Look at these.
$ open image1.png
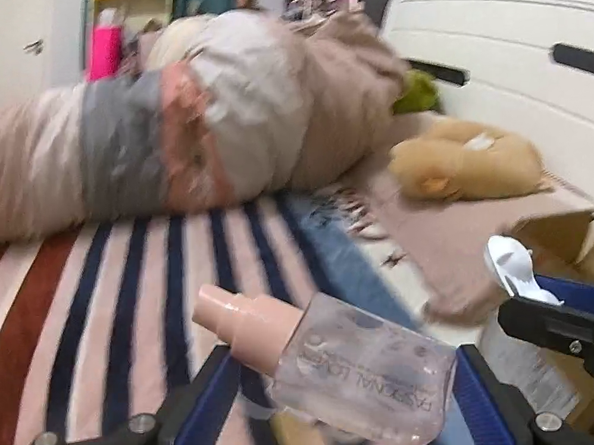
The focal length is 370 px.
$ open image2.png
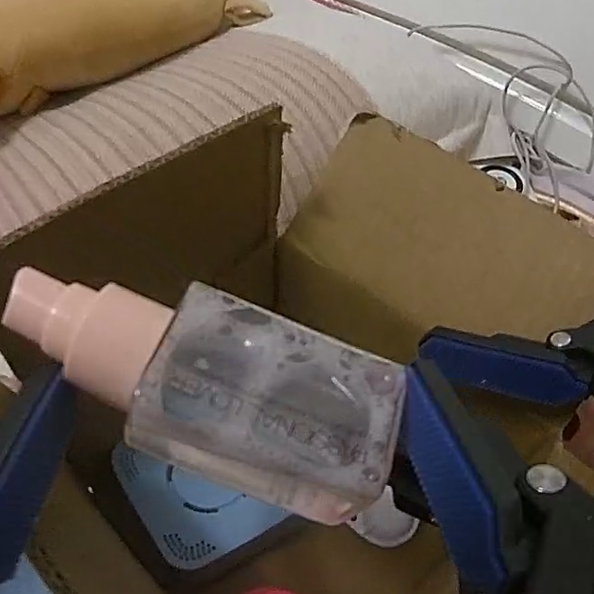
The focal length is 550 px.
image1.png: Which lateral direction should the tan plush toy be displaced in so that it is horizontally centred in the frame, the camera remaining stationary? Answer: left
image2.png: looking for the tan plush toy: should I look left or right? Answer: left
